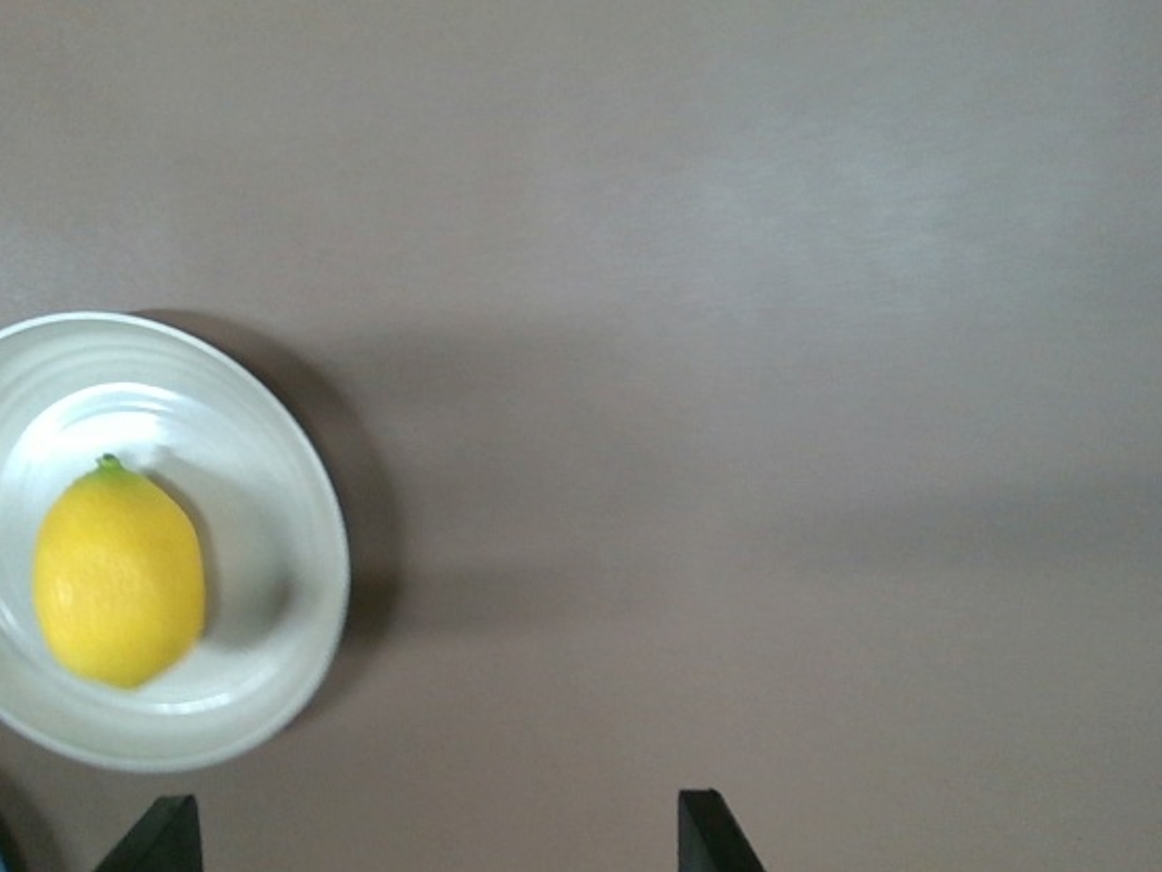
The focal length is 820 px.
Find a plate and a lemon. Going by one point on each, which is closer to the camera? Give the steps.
Plate: at (270, 475), depth: about 34.9 cm
Lemon: at (122, 574), depth: about 30.7 cm
Comparison: 30.7 < 34.9
Closer to the camera: lemon
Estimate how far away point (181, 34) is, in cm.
32.2
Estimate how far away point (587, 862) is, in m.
0.397
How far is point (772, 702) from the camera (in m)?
0.366
